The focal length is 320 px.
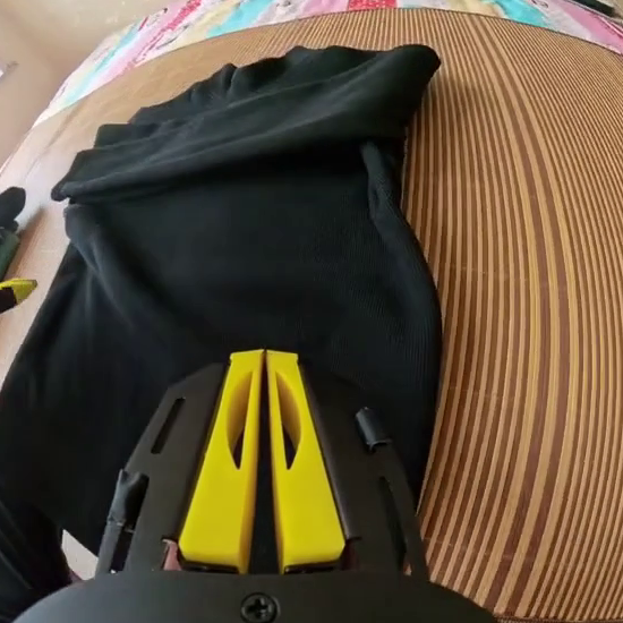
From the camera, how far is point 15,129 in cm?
119.7

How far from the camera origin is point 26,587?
23.3cm

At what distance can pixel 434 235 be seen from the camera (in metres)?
0.28

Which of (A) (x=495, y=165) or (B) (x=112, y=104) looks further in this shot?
(B) (x=112, y=104)

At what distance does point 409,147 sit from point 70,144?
2.664ft

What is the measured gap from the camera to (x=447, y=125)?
0.34m

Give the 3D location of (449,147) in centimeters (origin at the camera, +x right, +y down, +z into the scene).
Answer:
(15.7, -18.5, 32.4)

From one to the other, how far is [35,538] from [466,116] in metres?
0.89

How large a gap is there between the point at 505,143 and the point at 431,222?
167 millimetres

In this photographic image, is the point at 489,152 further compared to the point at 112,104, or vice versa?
the point at 112,104

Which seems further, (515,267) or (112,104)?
(112,104)

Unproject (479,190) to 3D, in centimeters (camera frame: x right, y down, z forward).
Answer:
(17.1, -12.4, 29.4)

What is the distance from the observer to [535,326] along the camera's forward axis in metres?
0.23

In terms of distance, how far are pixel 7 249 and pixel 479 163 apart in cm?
81.6

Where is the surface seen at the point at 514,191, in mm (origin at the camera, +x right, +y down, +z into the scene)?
(209, -126, 286)

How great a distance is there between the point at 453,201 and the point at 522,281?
0.330ft

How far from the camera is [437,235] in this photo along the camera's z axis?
281 mm

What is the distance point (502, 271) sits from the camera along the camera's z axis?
253 mm

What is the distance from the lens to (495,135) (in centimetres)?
32.3

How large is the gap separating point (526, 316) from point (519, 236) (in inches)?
3.19

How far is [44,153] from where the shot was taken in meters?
0.68
